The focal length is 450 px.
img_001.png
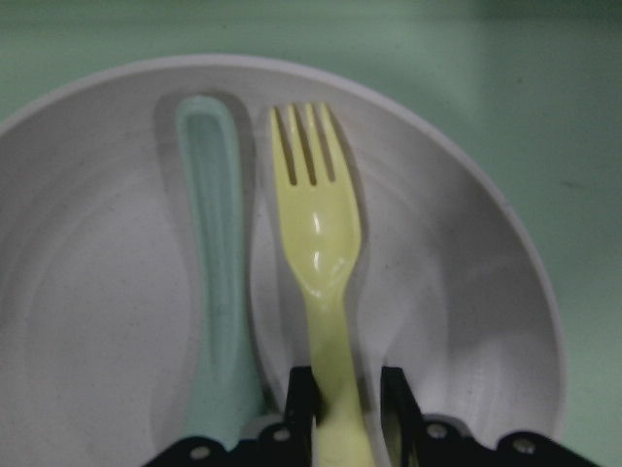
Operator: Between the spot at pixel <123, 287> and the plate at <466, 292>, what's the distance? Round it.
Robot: 11 cm.
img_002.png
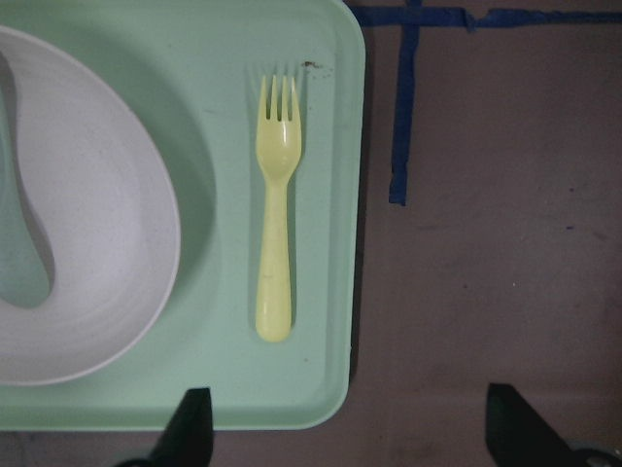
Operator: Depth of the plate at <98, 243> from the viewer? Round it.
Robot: 27 cm.
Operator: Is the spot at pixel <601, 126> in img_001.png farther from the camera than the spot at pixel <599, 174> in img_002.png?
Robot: No.
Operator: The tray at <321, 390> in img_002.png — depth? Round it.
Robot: 30 cm.
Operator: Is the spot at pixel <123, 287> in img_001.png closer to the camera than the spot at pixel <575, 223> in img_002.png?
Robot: Yes.
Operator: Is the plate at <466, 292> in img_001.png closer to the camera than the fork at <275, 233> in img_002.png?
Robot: Yes.
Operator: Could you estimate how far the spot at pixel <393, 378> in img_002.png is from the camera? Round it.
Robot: 30 cm.
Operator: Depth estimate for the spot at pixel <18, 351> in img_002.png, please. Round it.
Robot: 28 cm.
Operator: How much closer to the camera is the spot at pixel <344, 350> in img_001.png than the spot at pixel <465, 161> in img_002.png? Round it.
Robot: 12 cm.
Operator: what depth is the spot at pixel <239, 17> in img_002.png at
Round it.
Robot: 24 cm.
